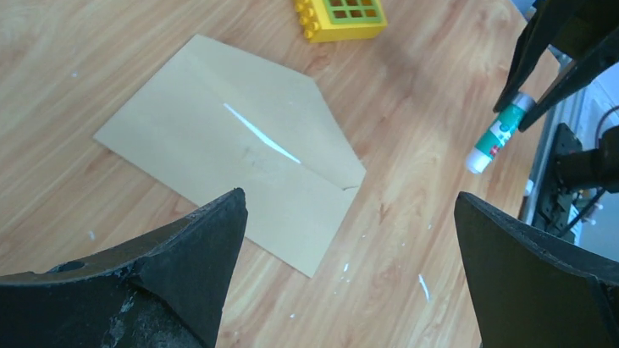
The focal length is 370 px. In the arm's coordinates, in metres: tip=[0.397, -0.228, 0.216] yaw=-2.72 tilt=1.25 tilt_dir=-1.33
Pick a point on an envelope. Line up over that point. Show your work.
Envelope: at (226, 125)
Spot straight below the gripper: (236, 237)
Offset right in the picture ≈ -0.020 m
Offset up in the picture ≈ 0.100 m
Picture right, in the arm's axes = (cos(yaw), sin(yaw)) = (cos(-2.72), sin(-2.72)) = (-0.912, -0.409)
Picture up, in the arm's axes = (-sin(yaw), cos(yaw)) = (0.409, -0.912)
Move = offset right × picture right + offset up × picture up = -0.020 × (-0.912, -0.409) + 0.100 × (0.409, -0.912) = (0.059, -0.083) m
Goal = tip + move = (0.397, -0.228) + (0.059, -0.083) = (0.456, -0.311) m
Length of the move = √(0.059² + (-0.083)²) = 0.102 m
Already lined up (within 0.02 m)? 0.102 ≥ 0.02, so no
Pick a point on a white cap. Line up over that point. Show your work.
White cap: at (478, 161)
Spot straight below the gripper: (236, 237)
Offset right in the picture ≈ 0.165 m
Offset up in the picture ≈ 0.062 m
Picture right, in the arm's axes = (cos(yaw), sin(yaw)) = (cos(-2.72), sin(-2.72)) = (-0.912, -0.409)
Picture up, in the arm's axes = (-sin(yaw), cos(yaw)) = (0.409, -0.912)
Move = offset right × picture right + offset up × picture up = 0.165 × (-0.912, -0.409) + 0.062 × (0.409, -0.912) = (-0.125, -0.124) m
Goal = tip + move = (0.397, -0.228) + (-0.125, -0.124) = (0.272, -0.352) m
Length of the move = √((-0.125)² + (-0.124)²) = 0.176 m
Already lined up (within 0.02 m)? 0.176 ≥ 0.02, so no
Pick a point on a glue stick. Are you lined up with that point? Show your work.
Glue stick: at (493, 140)
Spot straight below the gripper: (236, 237)
Offset right in the picture ≈ 0.171 m
Offset up in the picture ≈ 0.078 m
Picture right, in the arm's axes = (cos(yaw), sin(yaw)) = (cos(-2.72), sin(-2.72)) = (-0.912, -0.409)
Picture up, in the arm's axes = (-sin(yaw), cos(yaw)) = (0.409, -0.912)
Move = offset right × picture right + offset up × picture up = 0.171 × (-0.912, -0.409) + 0.078 × (0.409, -0.912) = (-0.124, -0.141) m
Goal = tip + move = (0.397, -0.228) + (-0.124, -0.141) = (0.273, -0.369) m
Length of the move = √((-0.124)² + (-0.141)²) = 0.188 m
Lined up (within 0.02 m)? 0.188 ≥ 0.02, so no
